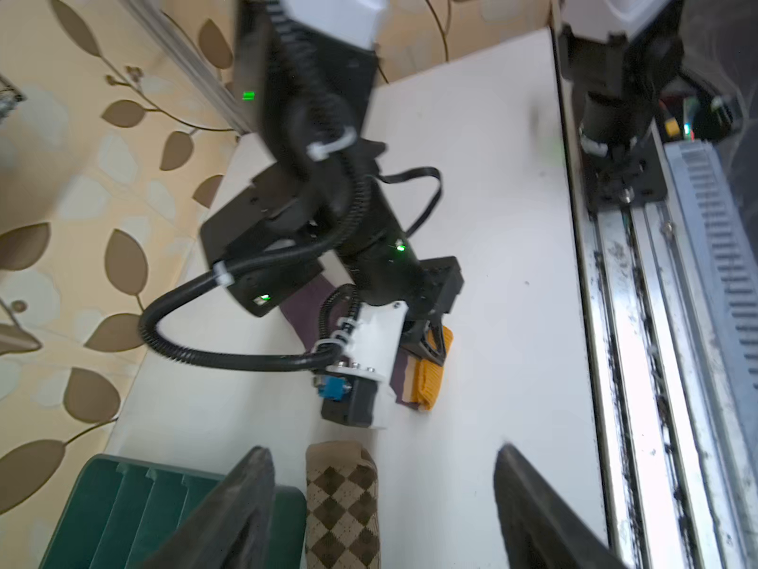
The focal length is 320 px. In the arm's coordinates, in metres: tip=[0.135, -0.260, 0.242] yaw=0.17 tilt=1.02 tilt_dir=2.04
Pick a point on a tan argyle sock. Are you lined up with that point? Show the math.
Tan argyle sock: pixel (342, 503)
Spot straight below the gripper: (499, 463)
Offset right in the picture ≈ -0.159 m
Offset up in the picture ≈ -0.033 m
Picture right, in the arm's axes = (cos(yaw), sin(yaw)) = (cos(0.17), sin(0.17)) = (0.986, 0.169)
Picture up, in the arm's axes = (-sin(yaw), cos(yaw)) = (-0.169, 0.986)
Move = offset right * picture right + offset up * picture up = -0.159 * (0.986, 0.169) + (-0.033) * (-0.169, 0.986) = (-0.151, -0.059) m
New position = tip + move = (0.135, -0.260) + (-0.151, -0.059) = (-0.016, -0.319) m
Length of the move = sqrt((-0.151)^2 + (-0.059)^2) = 0.162 m
Lined up (within 0.02 m)? 0.162 >= 0.02, so no
